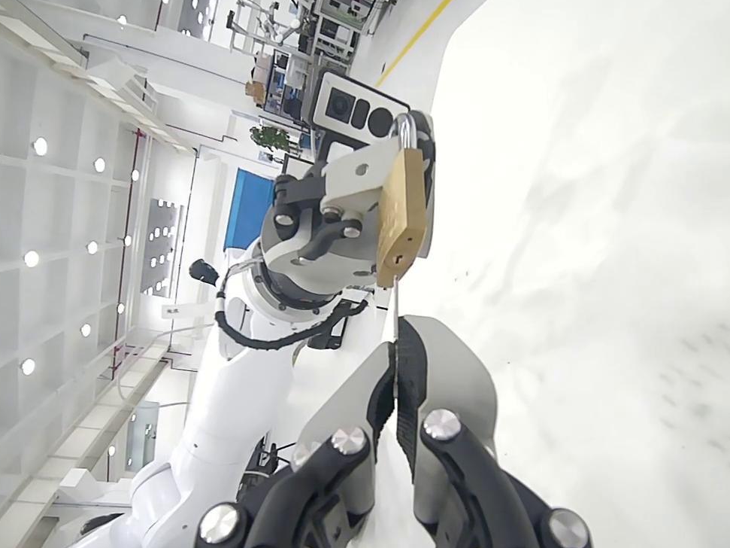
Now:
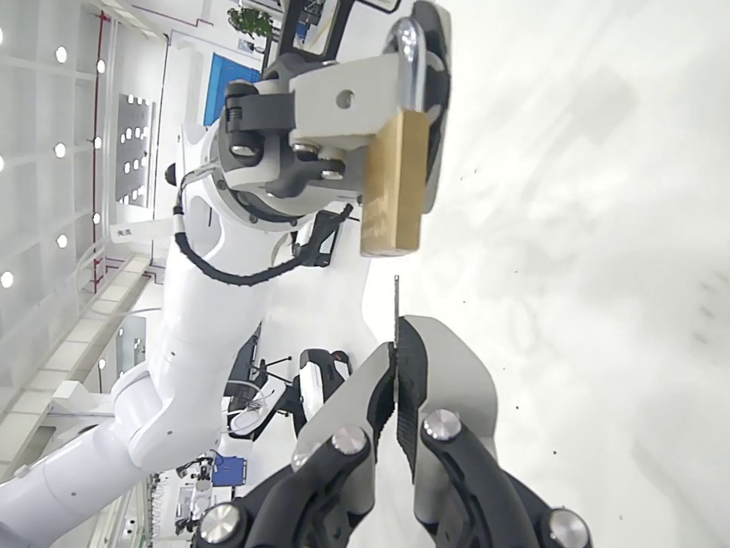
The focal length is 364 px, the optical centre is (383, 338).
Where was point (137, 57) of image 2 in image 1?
[168, 167]
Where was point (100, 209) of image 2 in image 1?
[125, 300]
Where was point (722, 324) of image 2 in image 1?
[684, 410]
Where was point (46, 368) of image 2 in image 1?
[56, 455]
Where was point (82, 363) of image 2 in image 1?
[92, 451]
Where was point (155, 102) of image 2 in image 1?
[183, 205]
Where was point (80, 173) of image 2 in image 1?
[108, 268]
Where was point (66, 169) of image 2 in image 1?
[96, 264]
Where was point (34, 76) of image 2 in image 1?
[73, 182]
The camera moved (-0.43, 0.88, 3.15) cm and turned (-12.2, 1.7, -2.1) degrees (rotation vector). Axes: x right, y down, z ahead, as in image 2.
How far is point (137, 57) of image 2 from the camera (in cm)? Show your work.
Same point in image 1: (168, 167)
Lens distortion: too large to triangulate
Estimated depth: about 466.9 cm
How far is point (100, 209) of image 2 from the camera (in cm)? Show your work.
Same point in image 1: (125, 300)
Lens distortion: too large to triangulate
Estimated depth: about 500.8 cm
